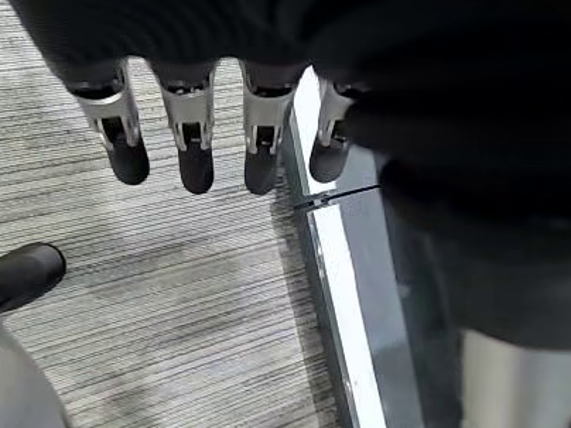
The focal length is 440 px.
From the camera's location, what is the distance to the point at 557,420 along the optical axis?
70mm

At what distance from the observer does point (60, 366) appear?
21.99 inches

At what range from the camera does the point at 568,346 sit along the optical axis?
6.6 cm

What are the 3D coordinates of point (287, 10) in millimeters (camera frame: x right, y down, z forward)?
(0, -29, 71)

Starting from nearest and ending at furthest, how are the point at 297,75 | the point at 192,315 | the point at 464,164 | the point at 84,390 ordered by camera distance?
the point at 464,164 → the point at 297,75 → the point at 84,390 → the point at 192,315

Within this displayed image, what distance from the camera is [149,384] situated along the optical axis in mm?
606

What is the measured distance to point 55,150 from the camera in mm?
591

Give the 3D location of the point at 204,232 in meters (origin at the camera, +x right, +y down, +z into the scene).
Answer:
(-0.124, 0.029, 0.666)

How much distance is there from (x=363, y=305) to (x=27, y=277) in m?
0.429

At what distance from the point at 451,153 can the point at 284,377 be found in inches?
27.45

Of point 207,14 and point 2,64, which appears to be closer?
point 207,14

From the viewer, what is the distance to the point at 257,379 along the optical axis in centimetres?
68.2

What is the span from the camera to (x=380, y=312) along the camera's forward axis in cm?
60.8

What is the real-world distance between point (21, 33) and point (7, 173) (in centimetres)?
18.0

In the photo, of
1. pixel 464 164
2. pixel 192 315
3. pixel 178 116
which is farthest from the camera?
pixel 192 315

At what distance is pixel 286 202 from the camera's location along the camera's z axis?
2.399 ft

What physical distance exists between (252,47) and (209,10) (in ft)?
0.047

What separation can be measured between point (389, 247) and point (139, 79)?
0.422 m

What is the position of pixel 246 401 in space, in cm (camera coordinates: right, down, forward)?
(-6.2, 30.2, 67.0)

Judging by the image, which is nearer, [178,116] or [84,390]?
[178,116]

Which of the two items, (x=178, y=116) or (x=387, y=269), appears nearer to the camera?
(x=178, y=116)

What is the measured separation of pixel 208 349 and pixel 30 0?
62.4 centimetres

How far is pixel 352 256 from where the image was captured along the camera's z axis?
0.595 metres
